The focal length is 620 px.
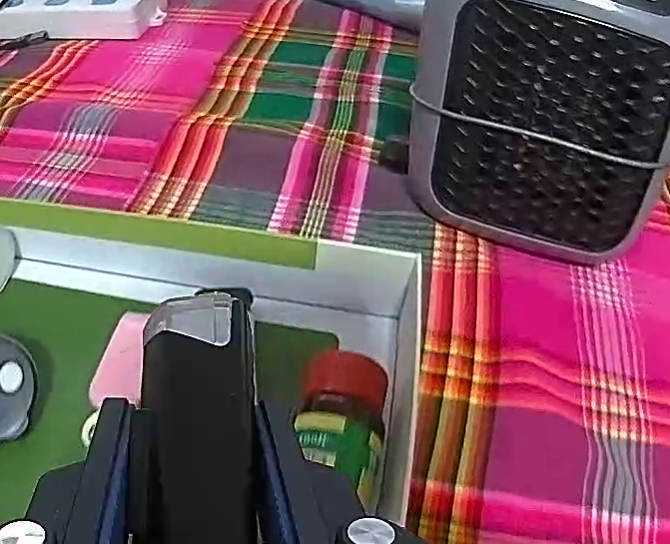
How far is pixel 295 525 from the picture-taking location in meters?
0.081

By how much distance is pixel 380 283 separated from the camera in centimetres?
22.6

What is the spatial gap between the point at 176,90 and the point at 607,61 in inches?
9.91

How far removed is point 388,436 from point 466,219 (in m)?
0.110

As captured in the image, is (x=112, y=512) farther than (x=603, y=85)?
No

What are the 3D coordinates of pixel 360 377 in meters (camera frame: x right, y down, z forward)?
(0.008, 0.032, 0.185)

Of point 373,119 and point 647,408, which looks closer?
point 647,408

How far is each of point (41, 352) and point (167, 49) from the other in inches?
10.16

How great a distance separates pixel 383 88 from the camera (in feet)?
1.219

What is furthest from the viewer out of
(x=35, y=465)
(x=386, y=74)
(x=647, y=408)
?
(x=386, y=74)

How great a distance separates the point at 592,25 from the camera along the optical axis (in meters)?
0.196

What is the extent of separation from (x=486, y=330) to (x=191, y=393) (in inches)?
6.42

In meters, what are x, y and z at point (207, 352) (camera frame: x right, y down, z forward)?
(-0.023, 0.014, 0.107)

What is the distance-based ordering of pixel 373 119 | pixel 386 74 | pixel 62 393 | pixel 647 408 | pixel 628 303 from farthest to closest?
pixel 386 74
pixel 373 119
pixel 628 303
pixel 647 408
pixel 62 393

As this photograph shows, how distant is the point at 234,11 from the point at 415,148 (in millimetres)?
257

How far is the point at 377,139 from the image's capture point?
331 mm

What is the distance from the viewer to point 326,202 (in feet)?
0.944

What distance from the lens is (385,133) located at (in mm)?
333

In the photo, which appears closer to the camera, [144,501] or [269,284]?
[144,501]

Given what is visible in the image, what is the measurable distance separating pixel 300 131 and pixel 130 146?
90 millimetres

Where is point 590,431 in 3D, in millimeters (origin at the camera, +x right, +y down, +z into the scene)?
(98, 58, 211)

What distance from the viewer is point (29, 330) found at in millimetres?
215

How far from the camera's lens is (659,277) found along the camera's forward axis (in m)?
0.276
